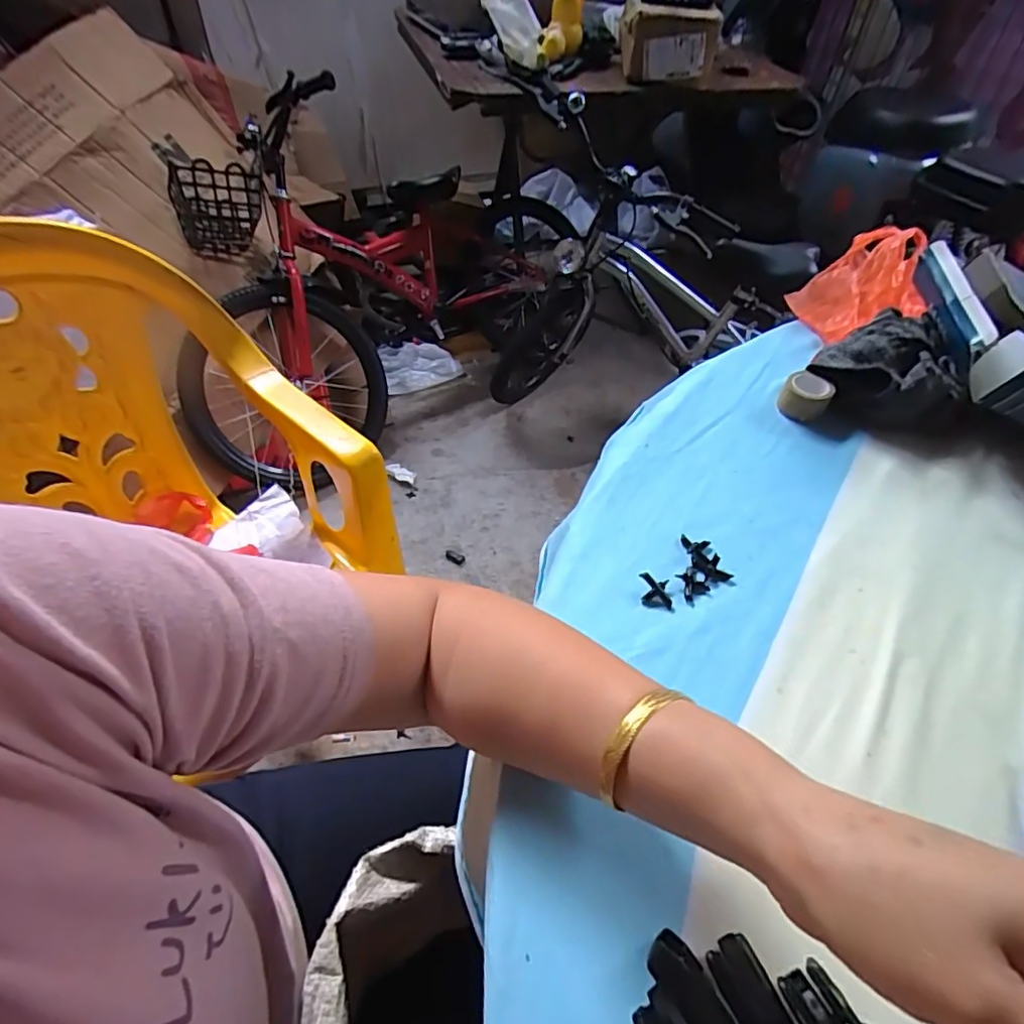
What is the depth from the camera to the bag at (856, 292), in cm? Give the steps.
Opposite edges: (785, 295), (923, 252)
Real size across the view ≈ 14.1 cm
Size in pixels = √((923 − 785)² + (295 − 252)²) = 145 px
Focal length ≈ 580 px
Distance from the camera = focal length × real size / size in pixels = 580 × 14.1 / 145 = 56.4 cm
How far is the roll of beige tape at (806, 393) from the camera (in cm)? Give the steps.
Opposite edges: (816, 375), (791, 420)
Real size across the view ≈ 4.3 cm
Size in pixels = √((816 − 791)² + (420 − 375)²) = 51 px
Distance from the camera = focal length × real size / size in pixels = 580 × 4.3 / 51 = 48.9 cm
